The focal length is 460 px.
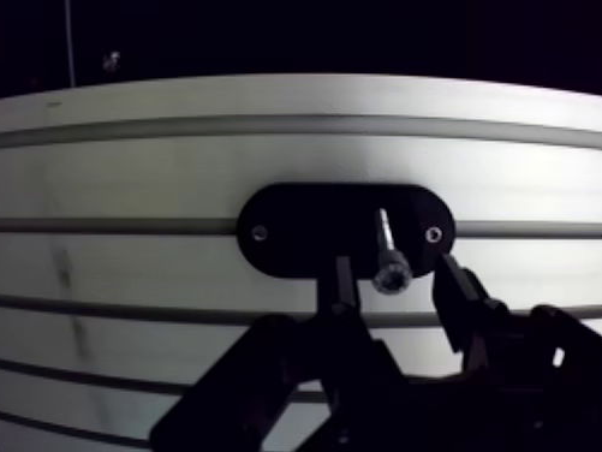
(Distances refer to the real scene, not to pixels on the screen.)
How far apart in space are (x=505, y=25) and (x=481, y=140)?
61 millimetres

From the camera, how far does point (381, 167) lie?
0.216m

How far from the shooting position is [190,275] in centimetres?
23.5

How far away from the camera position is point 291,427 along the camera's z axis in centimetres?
25.7

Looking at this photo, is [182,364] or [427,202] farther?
[182,364]

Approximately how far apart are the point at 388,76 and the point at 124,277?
17.1 centimetres

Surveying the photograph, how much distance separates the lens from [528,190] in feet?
0.703

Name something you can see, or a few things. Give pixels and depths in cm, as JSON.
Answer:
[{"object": "slotted table", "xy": [168, 168], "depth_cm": 22.1}]

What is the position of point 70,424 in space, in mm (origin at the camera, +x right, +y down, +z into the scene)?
(-161, 137, 269)

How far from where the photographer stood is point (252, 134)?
0.716 feet

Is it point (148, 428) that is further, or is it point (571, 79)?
point (148, 428)

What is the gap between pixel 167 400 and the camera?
0.258 m

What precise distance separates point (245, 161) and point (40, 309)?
0.528 ft

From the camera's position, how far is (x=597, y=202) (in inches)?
8.39

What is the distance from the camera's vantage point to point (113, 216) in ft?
0.751

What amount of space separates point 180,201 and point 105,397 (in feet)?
0.466

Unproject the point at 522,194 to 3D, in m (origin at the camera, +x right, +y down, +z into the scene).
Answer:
(0.112, -0.016, 0.215)

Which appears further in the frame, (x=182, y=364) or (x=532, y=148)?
(x=182, y=364)
